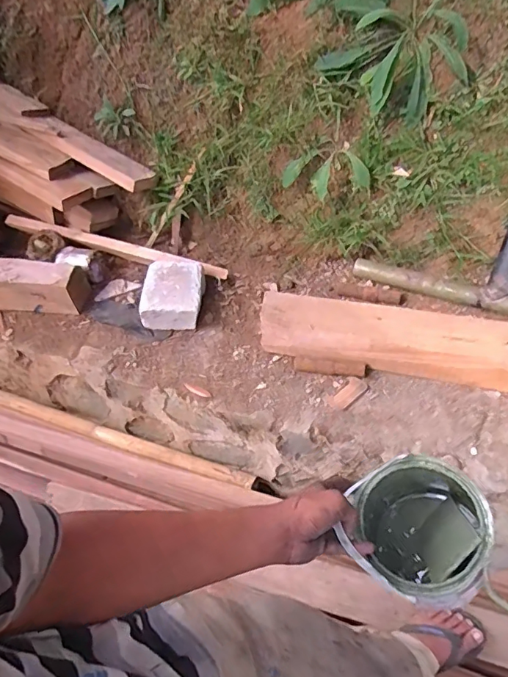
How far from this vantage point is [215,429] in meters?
1.29

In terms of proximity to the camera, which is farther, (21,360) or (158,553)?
(21,360)

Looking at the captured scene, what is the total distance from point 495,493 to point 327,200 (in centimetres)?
89.9

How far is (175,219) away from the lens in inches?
62.89

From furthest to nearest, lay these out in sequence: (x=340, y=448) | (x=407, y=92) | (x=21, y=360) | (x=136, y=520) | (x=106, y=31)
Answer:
(x=106, y=31)
(x=21, y=360)
(x=407, y=92)
(x=340, y=448)
(x=136, y=520)

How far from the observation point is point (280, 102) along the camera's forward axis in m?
1.42

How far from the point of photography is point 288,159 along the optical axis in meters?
1.47

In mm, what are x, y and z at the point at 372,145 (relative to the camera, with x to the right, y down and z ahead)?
(336, -549, 1364)

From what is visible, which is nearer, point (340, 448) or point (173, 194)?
point (340, 448)

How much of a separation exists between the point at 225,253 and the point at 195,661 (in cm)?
131.1

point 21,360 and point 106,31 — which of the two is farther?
point 106,31

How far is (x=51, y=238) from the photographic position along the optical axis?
61.00 inches

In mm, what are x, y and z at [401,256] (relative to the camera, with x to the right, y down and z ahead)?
(429, -237, 1395)

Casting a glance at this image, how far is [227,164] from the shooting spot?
151.1 cm

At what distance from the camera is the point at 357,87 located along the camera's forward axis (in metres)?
1.34

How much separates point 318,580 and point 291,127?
1220 mm

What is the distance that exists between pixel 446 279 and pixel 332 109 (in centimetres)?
58.2

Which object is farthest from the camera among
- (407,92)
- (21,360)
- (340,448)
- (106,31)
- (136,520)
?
(106,31)

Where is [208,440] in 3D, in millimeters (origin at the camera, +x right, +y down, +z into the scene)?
(-130, 288, 1365)

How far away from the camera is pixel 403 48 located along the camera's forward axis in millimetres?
1302

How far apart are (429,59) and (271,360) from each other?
91.6 cm

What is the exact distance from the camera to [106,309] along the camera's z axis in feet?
4.99

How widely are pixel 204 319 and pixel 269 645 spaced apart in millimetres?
1025
